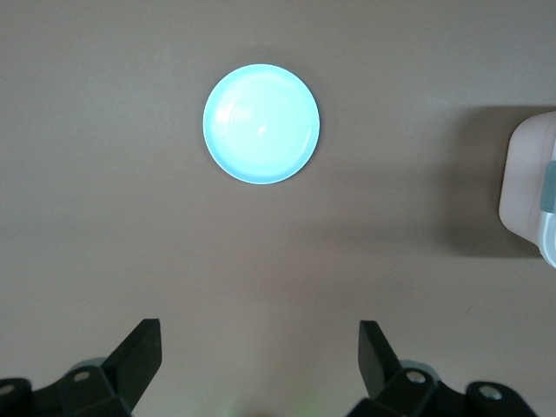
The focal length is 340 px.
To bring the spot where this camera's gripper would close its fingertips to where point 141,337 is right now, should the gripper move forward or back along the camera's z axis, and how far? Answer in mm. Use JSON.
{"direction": "back", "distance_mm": 32}

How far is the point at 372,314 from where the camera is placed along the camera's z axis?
62.1 centimetres

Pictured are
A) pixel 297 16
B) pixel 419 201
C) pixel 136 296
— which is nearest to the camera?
pixel 297 16

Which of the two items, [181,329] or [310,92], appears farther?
[181,329]

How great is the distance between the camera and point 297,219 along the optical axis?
1.918 feet

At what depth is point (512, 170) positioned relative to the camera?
0.521 m

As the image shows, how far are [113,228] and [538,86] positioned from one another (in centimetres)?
74.5

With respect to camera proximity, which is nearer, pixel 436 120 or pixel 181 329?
pixel 436 120

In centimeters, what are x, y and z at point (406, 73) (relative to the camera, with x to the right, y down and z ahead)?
(19.9, -22.0, 53.1)

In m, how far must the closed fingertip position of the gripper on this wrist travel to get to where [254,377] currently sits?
0.555

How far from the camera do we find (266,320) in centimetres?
62.6

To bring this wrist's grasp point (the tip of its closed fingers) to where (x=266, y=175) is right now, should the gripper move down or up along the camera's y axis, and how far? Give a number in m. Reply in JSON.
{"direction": "up", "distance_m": 0.124}

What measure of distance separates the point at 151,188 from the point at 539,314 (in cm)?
73.7

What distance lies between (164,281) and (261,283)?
0.178m

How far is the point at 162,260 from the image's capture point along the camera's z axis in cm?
60.5

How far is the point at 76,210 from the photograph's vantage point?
0.588 m

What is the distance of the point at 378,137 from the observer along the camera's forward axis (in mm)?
553

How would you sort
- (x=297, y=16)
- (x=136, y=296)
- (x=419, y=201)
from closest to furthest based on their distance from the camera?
(x=297, y=16) → (x=419, y=201) → (x=136, y=296)

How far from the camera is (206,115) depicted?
536 mm

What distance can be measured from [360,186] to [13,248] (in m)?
0.629

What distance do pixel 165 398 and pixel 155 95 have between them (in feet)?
1.888

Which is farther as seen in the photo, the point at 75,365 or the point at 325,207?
the point at 75,365

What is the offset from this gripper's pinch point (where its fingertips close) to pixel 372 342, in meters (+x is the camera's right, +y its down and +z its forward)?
(0.045, -0.012, -0.036)

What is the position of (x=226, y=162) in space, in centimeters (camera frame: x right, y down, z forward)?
(-9.0, -8.1, 55.5)

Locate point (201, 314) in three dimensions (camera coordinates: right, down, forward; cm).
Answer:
(-14.8, 19.0, 62.6)

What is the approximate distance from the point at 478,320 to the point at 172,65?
0.698m

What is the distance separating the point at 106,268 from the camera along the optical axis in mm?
610
